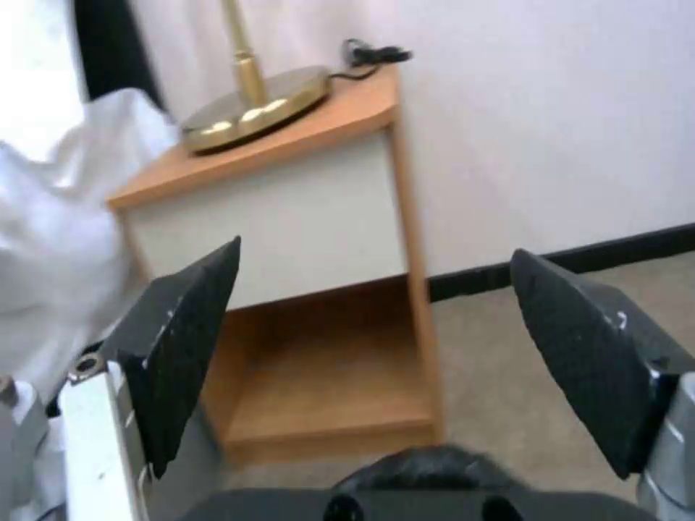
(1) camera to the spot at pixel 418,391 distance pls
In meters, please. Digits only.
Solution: 0.601
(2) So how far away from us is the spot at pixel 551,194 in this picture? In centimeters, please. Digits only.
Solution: 72.9
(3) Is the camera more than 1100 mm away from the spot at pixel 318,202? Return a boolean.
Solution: false
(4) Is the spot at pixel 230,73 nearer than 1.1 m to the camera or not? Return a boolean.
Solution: true
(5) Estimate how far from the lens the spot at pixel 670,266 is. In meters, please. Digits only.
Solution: 0.727
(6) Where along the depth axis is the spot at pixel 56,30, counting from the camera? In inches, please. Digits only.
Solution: 20.4
